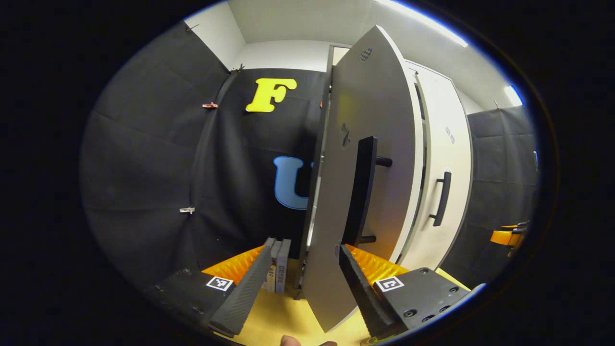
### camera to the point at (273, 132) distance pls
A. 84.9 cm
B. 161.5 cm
A

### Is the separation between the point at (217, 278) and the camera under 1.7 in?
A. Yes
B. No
B

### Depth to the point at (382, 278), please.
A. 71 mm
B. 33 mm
A

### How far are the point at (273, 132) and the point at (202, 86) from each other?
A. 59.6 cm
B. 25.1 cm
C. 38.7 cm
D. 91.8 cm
A

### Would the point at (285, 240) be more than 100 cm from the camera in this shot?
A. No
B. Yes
A

